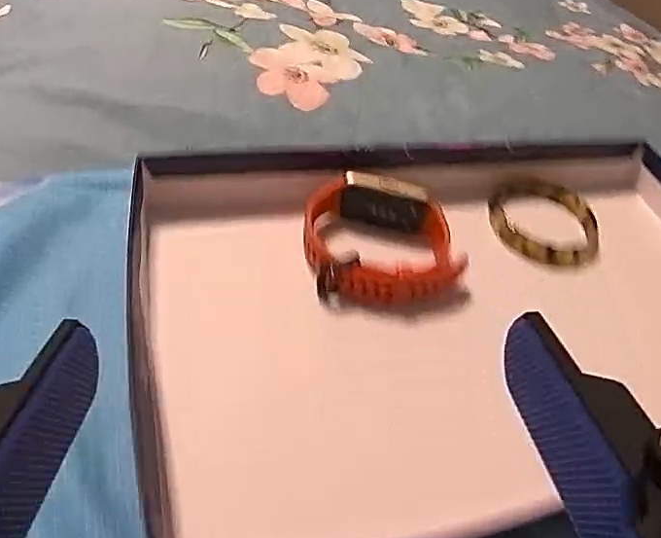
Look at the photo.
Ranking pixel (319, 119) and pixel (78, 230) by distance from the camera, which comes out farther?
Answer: pixel (319, 119)
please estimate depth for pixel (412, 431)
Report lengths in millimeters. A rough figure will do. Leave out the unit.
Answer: 208
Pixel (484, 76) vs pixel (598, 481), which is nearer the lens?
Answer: pixel (598, 481)
